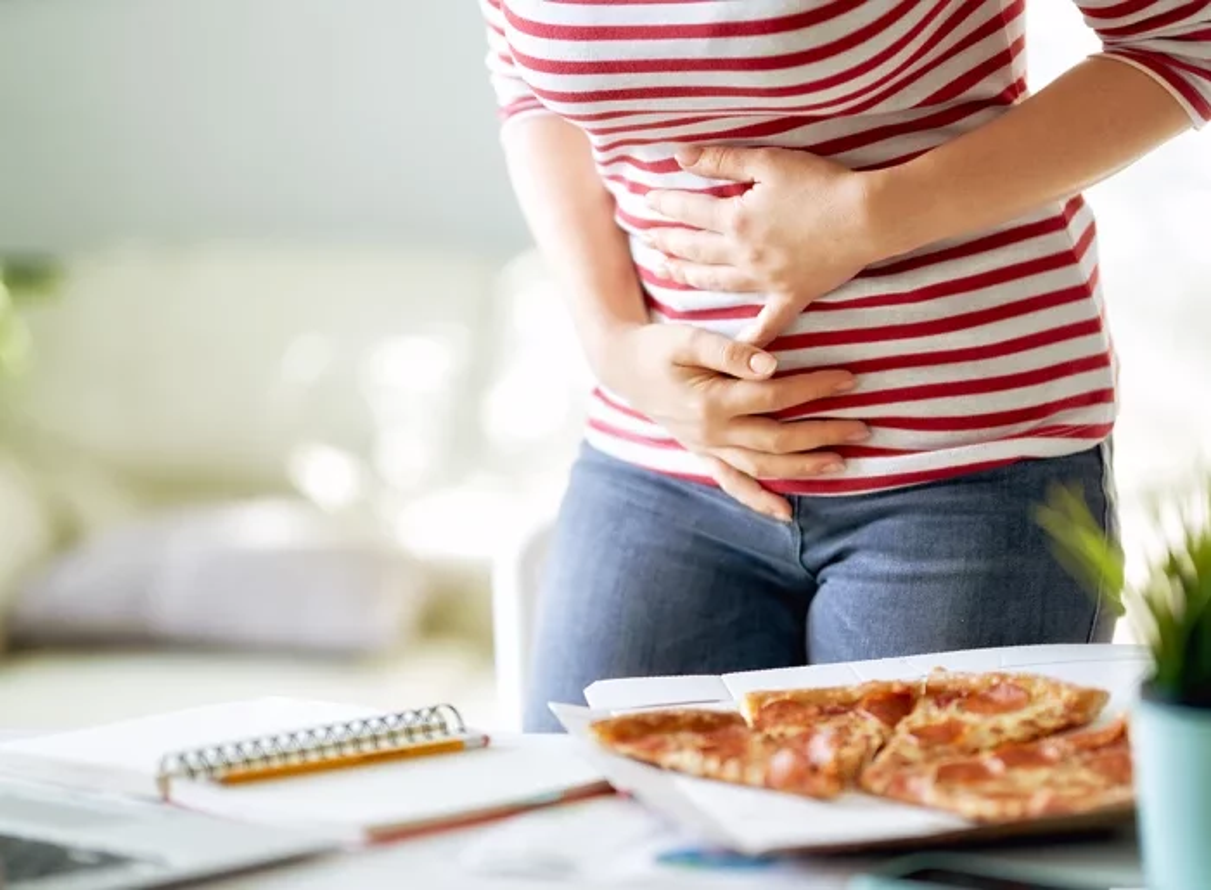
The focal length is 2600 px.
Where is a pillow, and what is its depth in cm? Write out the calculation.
Pixel: (229, 584)
Edges: (21, 591), (422, 580)
Apparent span = √((422 − 21)² + (591 − 580)²) = 401 px
Real span ≈ 50.1 cm
Depth = focal length × real span / apparent span = 2600 × 50.1 / 401 = 324.8 cm
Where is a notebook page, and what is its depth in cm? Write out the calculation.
Pixel: (407, 788)
Edges: (175, 802), (597, 771)
Apparent span = √((597 − 175)² + (802 − 771)²) = 423 px
Real span ≈ 22.6 cm
Depth = focal length × real span / apparent span = 2600 × 22.6 / 423 = 138.9 cm
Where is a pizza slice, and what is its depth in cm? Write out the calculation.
Pixel: (1028, 778)
Edges: (884, 795), (1130, 766)
Apparent span = √((1130 − 884)² + (795 − 766)²) = 248 px
Real span ≈ 12.6 cm
Depth = focal length × real span / apparent span = 2600 × 12.6 / 248 = 132.1 cm
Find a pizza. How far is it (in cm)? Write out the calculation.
Pixel: (903, 743)
Edges: (592, 733), (1127, 754)
Apparent span = √((1127 − 592)² + (754 − 733)²) = 535 px
Real span ≈ 28.5 cm
Depth = focal length × real span / apparent span = 2600 × 28.5 / 535 = 138.5 cm
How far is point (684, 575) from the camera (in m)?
1.830
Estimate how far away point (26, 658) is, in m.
3.296
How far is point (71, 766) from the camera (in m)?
1.439
